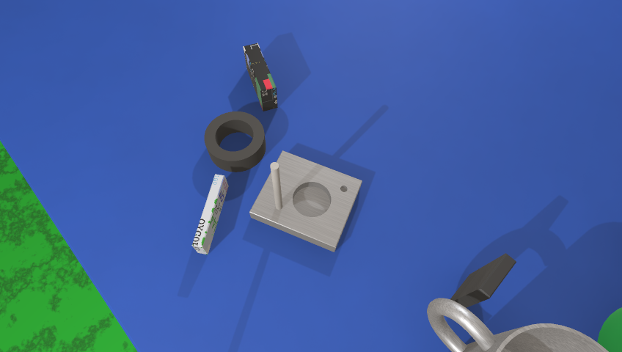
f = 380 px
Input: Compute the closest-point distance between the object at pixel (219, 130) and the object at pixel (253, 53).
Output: 1.9cm
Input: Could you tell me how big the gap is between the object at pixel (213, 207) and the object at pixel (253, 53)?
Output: 8.2cm
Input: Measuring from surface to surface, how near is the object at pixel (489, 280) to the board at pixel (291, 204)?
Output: 8.9cm
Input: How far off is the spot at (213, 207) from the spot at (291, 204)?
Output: 5.9cm
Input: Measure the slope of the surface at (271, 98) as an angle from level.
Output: 90 deg
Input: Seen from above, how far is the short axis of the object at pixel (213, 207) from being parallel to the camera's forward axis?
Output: 80 deg
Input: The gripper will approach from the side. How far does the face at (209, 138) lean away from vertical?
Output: 90 deg
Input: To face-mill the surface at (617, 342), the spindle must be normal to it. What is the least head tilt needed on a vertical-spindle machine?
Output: 90 deg
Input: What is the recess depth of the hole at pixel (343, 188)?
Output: 0.4cm
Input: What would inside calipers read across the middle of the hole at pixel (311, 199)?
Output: 3.1cm
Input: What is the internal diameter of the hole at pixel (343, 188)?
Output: 0.6cm
